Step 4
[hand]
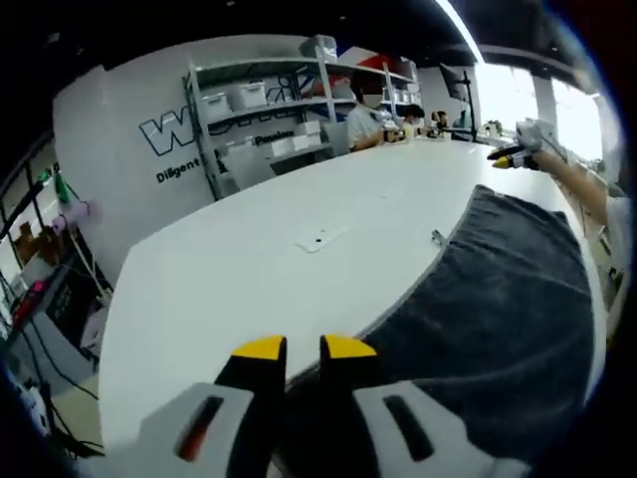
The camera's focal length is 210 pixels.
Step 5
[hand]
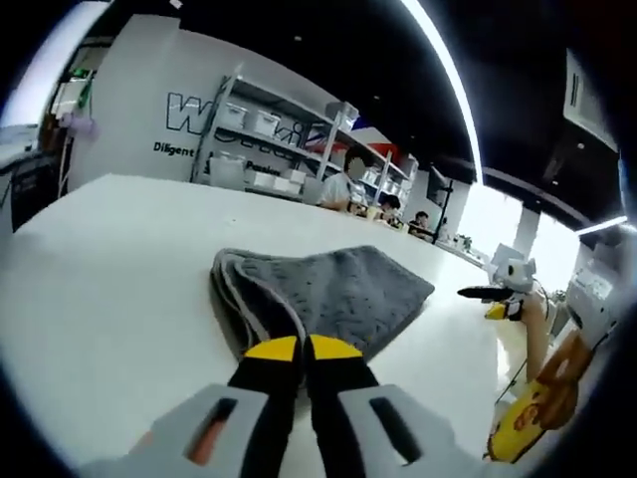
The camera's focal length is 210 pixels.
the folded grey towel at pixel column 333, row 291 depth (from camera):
0.24 meters
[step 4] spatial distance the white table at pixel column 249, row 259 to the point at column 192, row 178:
2.22 meters
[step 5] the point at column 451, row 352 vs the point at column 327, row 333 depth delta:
0.04 meters
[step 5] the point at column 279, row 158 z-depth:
2.92 meters
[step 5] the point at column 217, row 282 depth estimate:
0.20 meters
